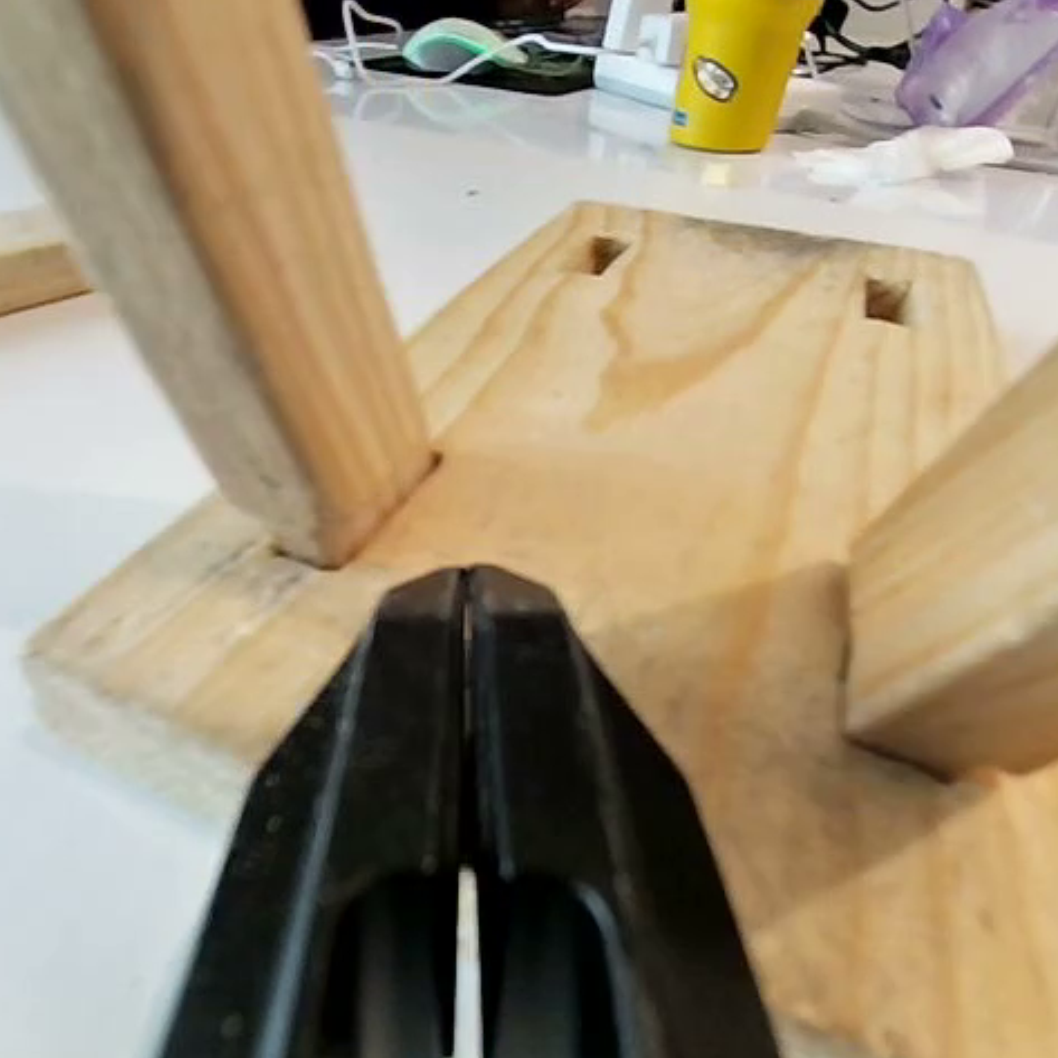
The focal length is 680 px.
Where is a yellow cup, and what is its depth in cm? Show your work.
Pixel: (743, 39)
Edges: (684, 64), (788, 76)
Apparent size = √((788 - 684)² + (76 - 64)²) = 105 px
Physical size ≈ 6.6 cm
Depth = focal length · physical size / apparent size = 680 · 6.6 / 105 = 42.7 cm
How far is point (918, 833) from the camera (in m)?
0.09
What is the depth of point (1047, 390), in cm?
8.3
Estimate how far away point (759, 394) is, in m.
0.16
